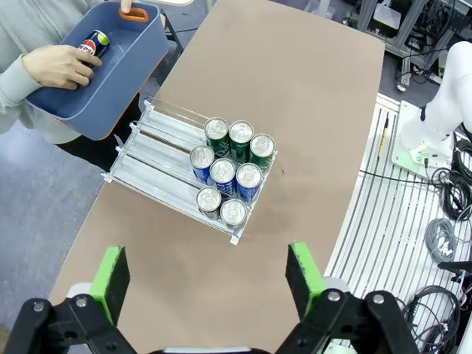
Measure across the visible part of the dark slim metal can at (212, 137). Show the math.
Physical size ≈ 4.5 cm
Opposite edges: (205, 138), (227, 136)
Size in pixels = √((227 − 205)² + (138 − 136)²) = 22 px
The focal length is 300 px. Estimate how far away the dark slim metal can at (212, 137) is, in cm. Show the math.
Distance = focal length × physical size / size in pixels = 300 × 4.5 / 22 = 61.4 cm
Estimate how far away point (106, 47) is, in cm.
61.1
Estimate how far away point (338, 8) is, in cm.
207.8
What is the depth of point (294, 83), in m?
0.82
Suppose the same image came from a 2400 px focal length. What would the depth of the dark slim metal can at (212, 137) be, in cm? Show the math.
Distance = focal length × physical size / size in pixels = 2400 × 4.5 / 22 = 490.9 cm
